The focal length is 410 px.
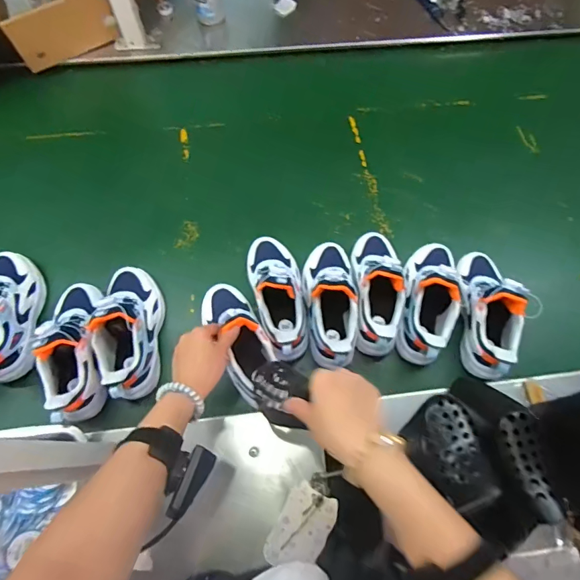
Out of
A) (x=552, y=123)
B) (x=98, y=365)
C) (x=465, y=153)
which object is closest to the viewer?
(x=98, y=365)

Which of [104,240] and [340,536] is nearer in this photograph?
[340,536]

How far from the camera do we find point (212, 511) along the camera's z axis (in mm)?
633

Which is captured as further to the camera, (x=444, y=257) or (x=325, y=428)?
(x=444, y=257)

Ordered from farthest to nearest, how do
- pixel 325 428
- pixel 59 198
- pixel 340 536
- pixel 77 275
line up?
pixel 77 275
pixel 59 198
pixel 340 536
pixel 325 428

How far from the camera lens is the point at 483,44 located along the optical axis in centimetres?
96.6

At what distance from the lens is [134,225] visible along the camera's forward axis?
4.589 ft

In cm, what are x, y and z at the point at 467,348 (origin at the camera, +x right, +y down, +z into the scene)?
(29.6, 9.6, 68.7)

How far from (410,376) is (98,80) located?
102.3cm

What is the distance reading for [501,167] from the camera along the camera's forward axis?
1.011 m

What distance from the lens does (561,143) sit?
0.925m

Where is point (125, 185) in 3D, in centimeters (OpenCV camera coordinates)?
(-52.5, -33.5, 131.7)

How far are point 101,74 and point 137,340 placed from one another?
0.769 metres

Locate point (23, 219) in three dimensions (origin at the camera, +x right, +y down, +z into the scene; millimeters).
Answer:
(-809, -216, 1266)

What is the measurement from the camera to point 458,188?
106.7cm

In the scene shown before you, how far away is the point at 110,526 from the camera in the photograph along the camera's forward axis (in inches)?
13.86

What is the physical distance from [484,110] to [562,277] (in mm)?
467

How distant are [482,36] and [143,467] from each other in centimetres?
112.7

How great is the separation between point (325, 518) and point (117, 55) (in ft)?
3.342

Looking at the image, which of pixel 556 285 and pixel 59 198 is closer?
pixel 556 285

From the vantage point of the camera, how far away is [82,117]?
3.672ft

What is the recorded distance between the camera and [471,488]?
17.61 inches

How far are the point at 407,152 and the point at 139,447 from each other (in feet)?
3.192
